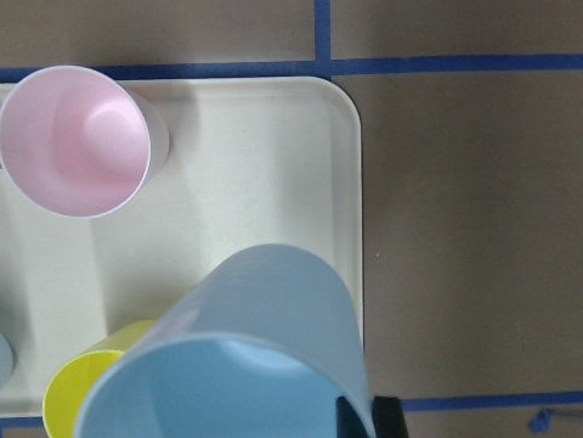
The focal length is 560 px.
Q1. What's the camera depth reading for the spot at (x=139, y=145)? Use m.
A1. 0.379 meters

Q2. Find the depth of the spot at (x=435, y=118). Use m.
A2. 0.385 meters

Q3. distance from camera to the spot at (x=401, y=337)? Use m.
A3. 0.415 meters

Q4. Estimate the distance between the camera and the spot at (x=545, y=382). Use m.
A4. 0.420 meters

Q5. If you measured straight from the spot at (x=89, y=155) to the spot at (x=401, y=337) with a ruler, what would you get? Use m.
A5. 0.251 meters

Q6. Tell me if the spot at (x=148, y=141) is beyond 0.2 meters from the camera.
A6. yes

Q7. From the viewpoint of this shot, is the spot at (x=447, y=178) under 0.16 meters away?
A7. no

